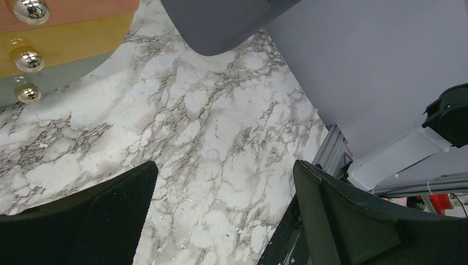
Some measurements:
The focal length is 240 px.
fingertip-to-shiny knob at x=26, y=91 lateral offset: 22.8 centimetres left.
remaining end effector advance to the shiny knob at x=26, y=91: 13.0 centimetres.
